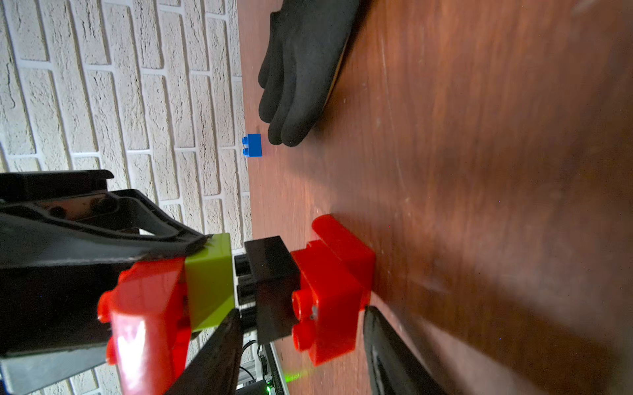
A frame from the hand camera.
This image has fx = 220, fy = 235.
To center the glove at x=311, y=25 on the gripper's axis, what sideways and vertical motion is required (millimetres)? Move 1mm right and 106mm up.
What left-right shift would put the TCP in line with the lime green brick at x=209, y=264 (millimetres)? Looks like 47mm left.
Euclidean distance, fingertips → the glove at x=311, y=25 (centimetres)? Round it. 12cm, roughly.
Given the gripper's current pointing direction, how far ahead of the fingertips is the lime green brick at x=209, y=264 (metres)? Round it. The lime green brick at x=209, y=264: 0.02m.
